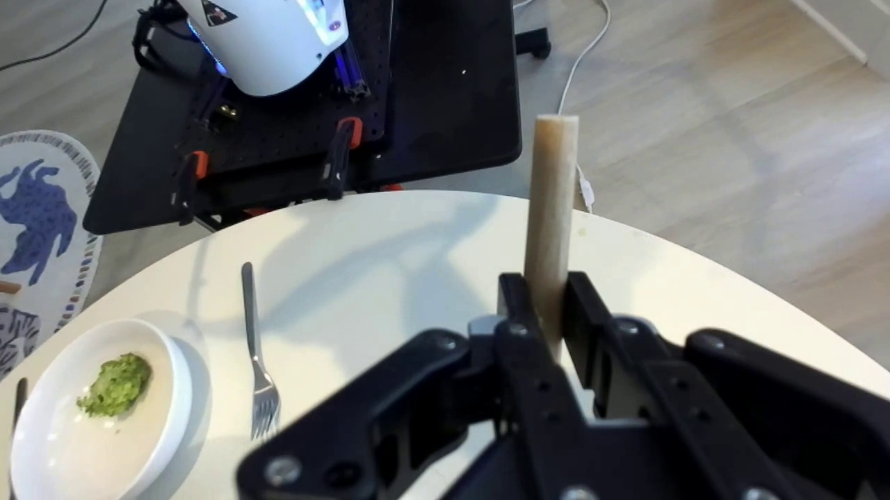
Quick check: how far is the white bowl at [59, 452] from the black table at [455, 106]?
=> 531 millimetres
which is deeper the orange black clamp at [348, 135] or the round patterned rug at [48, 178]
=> The round patterned rug
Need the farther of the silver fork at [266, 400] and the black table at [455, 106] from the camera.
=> The black table
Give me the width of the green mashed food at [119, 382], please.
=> 43 millimetres
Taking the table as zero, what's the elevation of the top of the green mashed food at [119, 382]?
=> 37 millimetres
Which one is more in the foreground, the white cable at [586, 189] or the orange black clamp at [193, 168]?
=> The orange black clamp
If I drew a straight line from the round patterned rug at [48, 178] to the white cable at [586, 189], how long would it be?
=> 2138 millimetres
